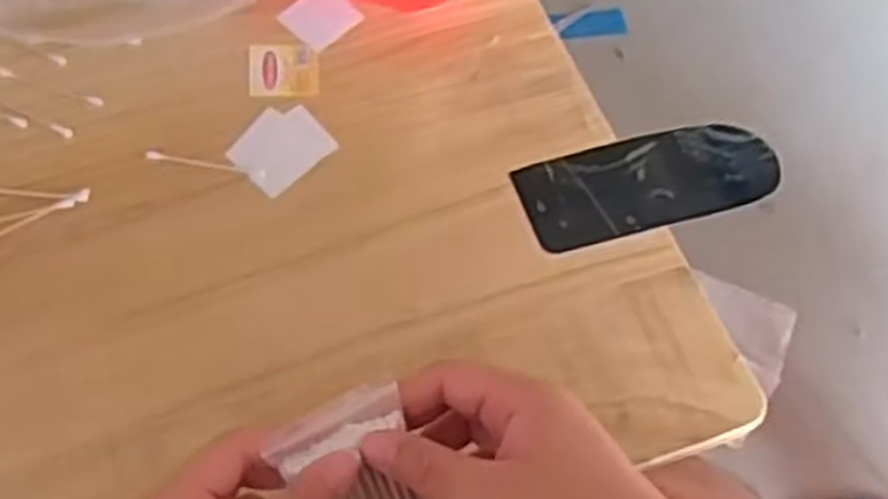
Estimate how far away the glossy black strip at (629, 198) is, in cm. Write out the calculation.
Endpoints: (526, 214), (773, 150)
True span ≈ 15.0 cm
Span in the image = √((773 − 526)² + (214 − 150)²) = 255 px
Focal length ≈ 970 px
Distance = focal length × true span / span in the image = 970 × 15.0 / 255 = 57.1 cm
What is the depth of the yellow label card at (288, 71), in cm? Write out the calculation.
Endpoints: (247, 71), (319, 71)
True span ≈ 4.4 cm
Span in the image = 319 − 247 = 72 px
Distance = focal length × true span / span in the image = 970 × 4.4 / 72 = 59.3 cm
